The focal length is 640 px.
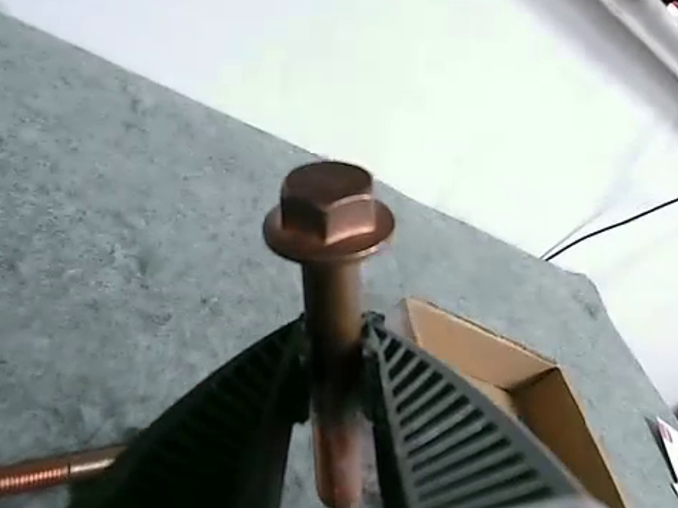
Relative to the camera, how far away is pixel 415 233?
596 mm

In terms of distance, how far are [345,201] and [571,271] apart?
2.597ft

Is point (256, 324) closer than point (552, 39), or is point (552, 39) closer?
point (256, 324)

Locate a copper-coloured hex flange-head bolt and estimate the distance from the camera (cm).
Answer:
[328, 238], 9.3 cm

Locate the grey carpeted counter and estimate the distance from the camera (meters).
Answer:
[56,216], 0.326 meters

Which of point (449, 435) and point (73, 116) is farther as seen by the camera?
point (73, 116)

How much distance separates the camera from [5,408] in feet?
0.795

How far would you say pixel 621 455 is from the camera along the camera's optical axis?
538 millimetres

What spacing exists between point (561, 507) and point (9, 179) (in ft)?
1.048

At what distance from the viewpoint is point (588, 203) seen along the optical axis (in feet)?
2.446

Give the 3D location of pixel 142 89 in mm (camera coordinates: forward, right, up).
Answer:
(463, -140, 117)

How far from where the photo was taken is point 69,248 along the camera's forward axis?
1.040ft

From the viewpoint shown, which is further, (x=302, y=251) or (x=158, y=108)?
(x=158, y=108)

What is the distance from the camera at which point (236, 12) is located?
18.31 inches

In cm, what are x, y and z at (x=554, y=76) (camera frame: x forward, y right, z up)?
(59.5, 20.0, 16.5)

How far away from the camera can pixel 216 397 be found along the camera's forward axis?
0.108m

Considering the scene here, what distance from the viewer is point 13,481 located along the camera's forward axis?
0.220 metres

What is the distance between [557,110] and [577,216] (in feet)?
0.575

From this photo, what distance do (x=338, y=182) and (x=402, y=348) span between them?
33 mm
